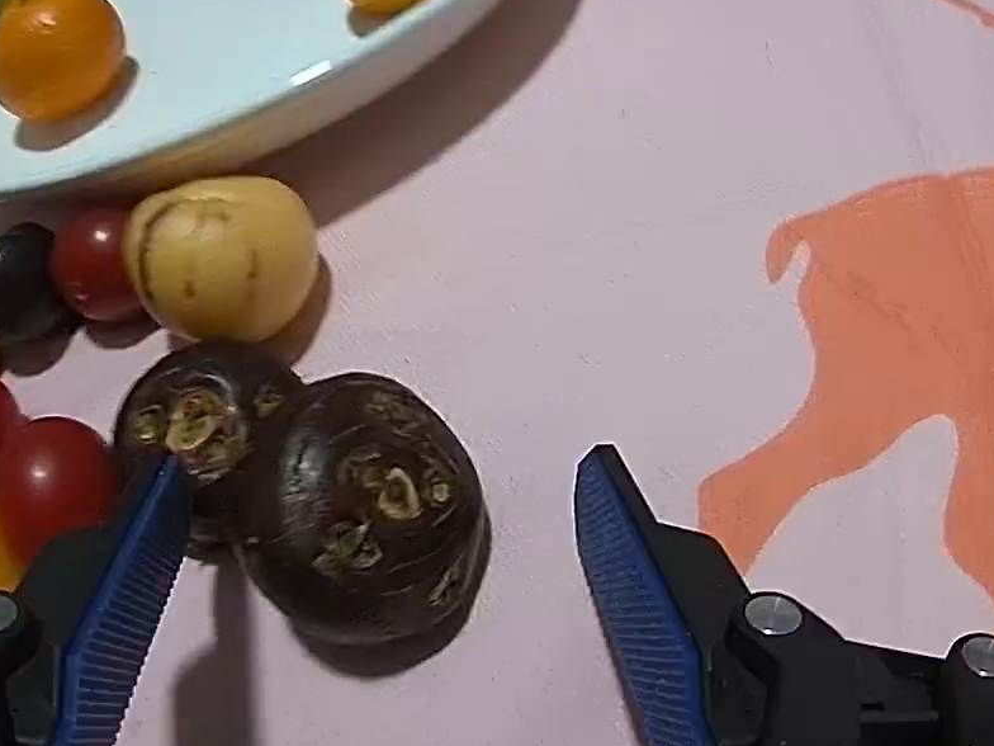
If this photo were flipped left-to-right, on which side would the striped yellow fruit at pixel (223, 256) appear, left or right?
right
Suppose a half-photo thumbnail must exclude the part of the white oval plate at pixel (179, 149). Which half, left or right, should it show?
right
